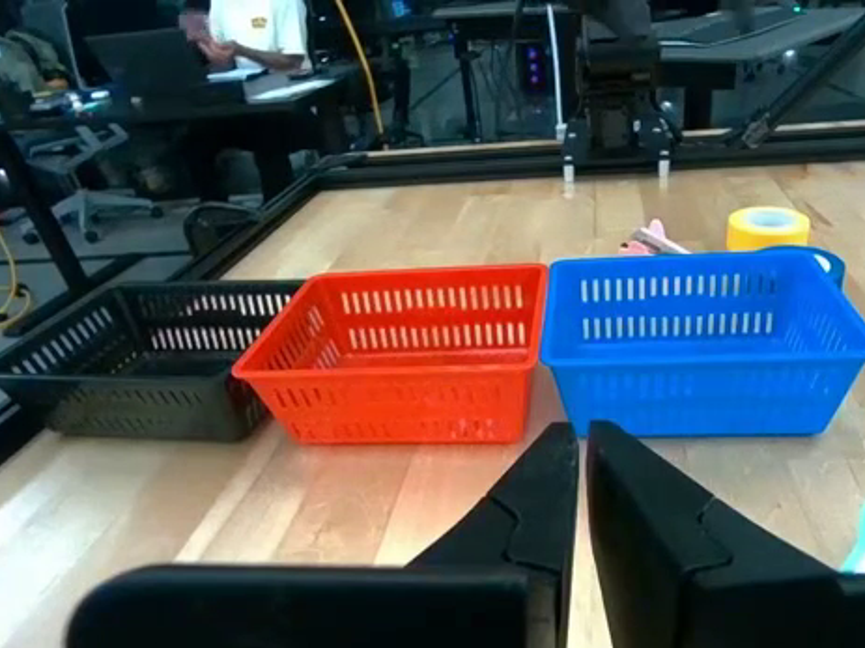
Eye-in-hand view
<question>Relative to the yellow tape roll seen at <763, 226>, is a leftward gripper move in the camera view a move toward or away from it?</question>
<answer>Away from.</answer>
<question>Sorting detections by x ascending, would the blue basket seen at <742, 365> come after or before an object sitting exactly at the image centre?</question>
<answer>After.</answer>
<question>Moving sideways, through which edge could the blue basket seen at <742, 365> leave the frame only after the longer trip: right or left?</question>
<answer>Left.</answer>
